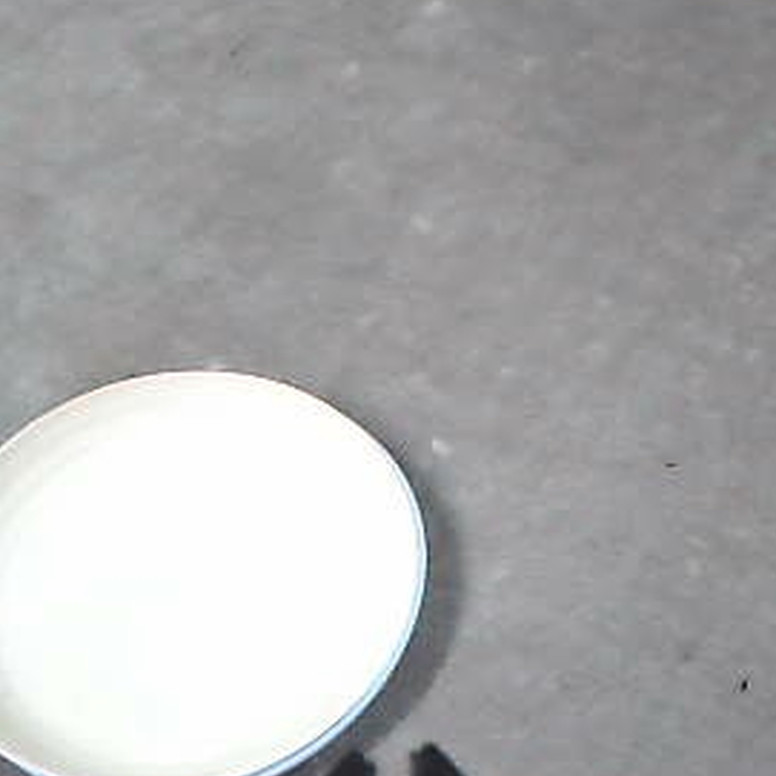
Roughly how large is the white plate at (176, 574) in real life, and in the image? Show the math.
Actual size ≈ 19.4 cm
Edge pixels: (6, 754), (344, 415)
Size in pixels = √((344 − 6)² + (754 − 415)²) = 479 px
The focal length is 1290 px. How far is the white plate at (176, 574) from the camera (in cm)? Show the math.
Distance from the camera = focal length × actual size / size in pixels = 1290 × 19.4 / 479 = 52.2 cm
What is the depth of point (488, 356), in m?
0.607
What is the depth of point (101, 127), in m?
0.744
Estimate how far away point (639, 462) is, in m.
0.560
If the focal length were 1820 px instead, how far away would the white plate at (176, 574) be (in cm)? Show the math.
Distance from the camera = focal length × actual size / size in pixels = 1820 × 19.4 / 479 = 73.7 cm
